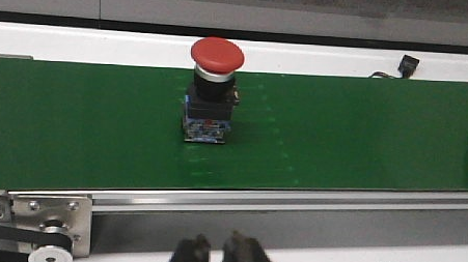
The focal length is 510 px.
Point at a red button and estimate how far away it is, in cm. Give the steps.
Location: (215, 54)
Edge pixels: (192, 55), (243, 55)
Size in the image = 243 - 192 = 51 px
Physical size ≈ 3.7 cm
Distance from the camera = focal length · physical size / size in the image = 510 · 3.7 / 51 = 37.0 cm
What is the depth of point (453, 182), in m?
0.404
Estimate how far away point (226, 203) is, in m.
0.367
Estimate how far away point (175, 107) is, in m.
0.418
